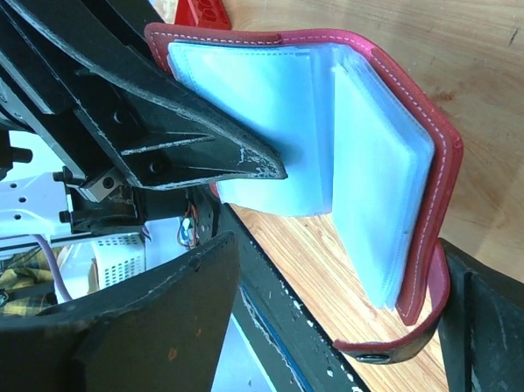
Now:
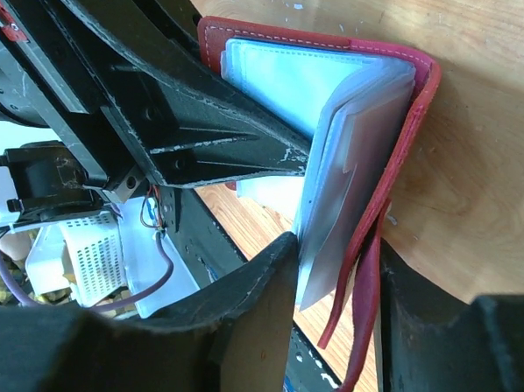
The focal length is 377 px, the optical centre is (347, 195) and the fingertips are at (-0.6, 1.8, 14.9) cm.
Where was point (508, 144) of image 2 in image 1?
out of view
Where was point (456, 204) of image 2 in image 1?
[495, 218]
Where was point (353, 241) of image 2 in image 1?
[417, 246]
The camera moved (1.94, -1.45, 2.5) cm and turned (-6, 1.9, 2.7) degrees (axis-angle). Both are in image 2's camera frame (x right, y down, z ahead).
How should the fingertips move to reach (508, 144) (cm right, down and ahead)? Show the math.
Same point in image 1: out of view, so can't triangulate
Depth ≈ 13.2 cm
Right of the camera = (x − centre x) × depth / focal length = (508 − 347) × 13.2 / 377 = 5.6 cm
Down from the camera = (y − centre y) × depth / focal length = (144 − 195) × 13.2 / 377 = -1.8 cm
From the fingertips = (right, down, depth) − fingertips = (5.6, -1.8, 13.2) − (-0.6, 1.8, 14.9) = (6.2, -3.6, -1.7) cm
If I closed now, would that point be between the fingertips? no
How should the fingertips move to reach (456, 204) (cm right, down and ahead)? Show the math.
Same point in image 1: (495, 218)
Lens distortion: small
Corrected for the turn = (495, 218) rotated by (6, -1.9, -2.7) degrees = (481, 172)
Parallax in y = 172 − 204 = -32 px
Pixels from centre = 172 − 195 = -23 px
Depth = (focal length × move down − pixels from centre × move ahead) / parallax = (377 × (-1.45) − (-23) × 2.5) / (-32) = (-546.65 − (-57.5)) / (-32) = -489.15 / (-32) = 15.3 cm
Right of the camera = (x − centre x) × depth / focal length = (456 − 347) × 15.3 / 377 = 4.4 cm
Down from the camera = (y − centre y) × depth / focal length = (204 − 195) × 15.3 / 377 = 0.4 cm
From the fingertips = (right, down, depth) − fingertips = (4.4, 0.4, 15.3) − (-0.6, 1.8, 14.9) = (5.0, -1.4, 0.4) cm
If I closed now, would that point be between the fingertips? no
